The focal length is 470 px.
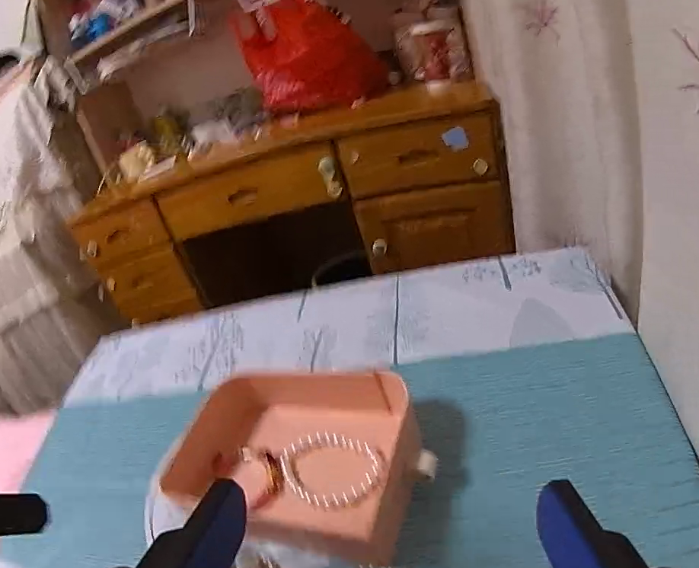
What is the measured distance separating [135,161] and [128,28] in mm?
418

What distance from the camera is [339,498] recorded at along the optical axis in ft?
0.994

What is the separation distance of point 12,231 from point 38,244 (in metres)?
0.114

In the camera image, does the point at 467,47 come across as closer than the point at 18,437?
No

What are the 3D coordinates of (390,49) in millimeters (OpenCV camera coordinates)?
(110, -727, 1300)

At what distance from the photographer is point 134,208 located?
1.152 meters

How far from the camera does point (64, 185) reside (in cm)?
128.5

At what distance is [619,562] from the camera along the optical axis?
66 millimetres

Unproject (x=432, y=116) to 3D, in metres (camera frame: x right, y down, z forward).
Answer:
(0.163, -0.352, 0.918)

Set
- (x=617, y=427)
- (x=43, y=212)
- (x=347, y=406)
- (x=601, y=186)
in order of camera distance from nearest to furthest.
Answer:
(x=617, y=427) → (x=347, y=406) → (x=601, y=186) → (x=43, y=212)

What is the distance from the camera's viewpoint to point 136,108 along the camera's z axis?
1.512 meters

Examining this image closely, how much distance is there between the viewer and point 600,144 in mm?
430

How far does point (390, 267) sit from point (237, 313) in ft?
2.052

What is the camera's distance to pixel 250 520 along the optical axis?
262 mm

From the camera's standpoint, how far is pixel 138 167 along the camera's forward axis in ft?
4.000

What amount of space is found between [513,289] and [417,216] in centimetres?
62.6

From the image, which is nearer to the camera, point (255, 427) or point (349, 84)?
point (255, 427)

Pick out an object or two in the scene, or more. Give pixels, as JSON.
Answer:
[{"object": "box", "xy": [360, 521]}]
